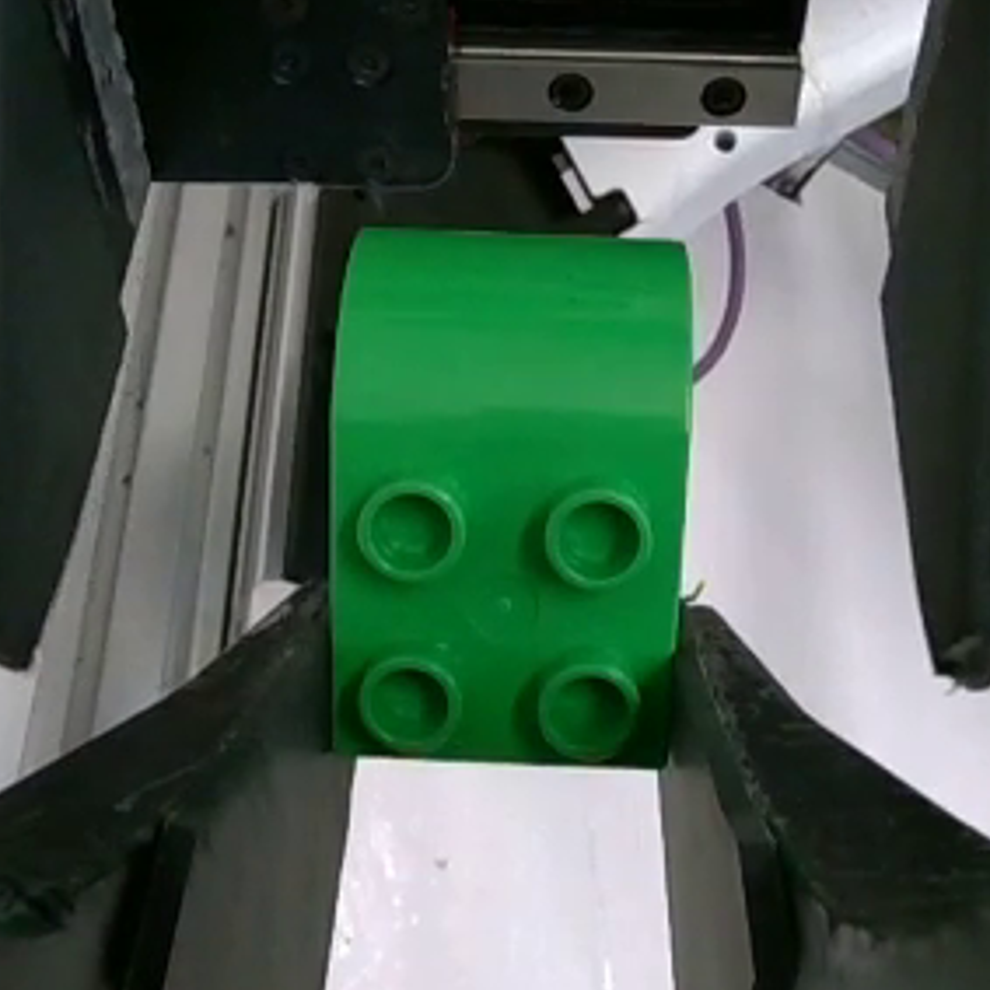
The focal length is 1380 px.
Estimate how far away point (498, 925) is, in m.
0.478
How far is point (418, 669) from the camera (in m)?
0.128
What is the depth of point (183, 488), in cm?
49.5
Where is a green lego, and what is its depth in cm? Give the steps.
Location: (508, 365)
Endpoints: (497, 761), (518, 237)
Size in pixels = √((518 - 497)² + (761 - 237)²) = 524 px
Real size ≈ 4.9 cm
Depth = focal length × real size / size in pixels = 1380 × 4.9 / 524 = 12.9 cm
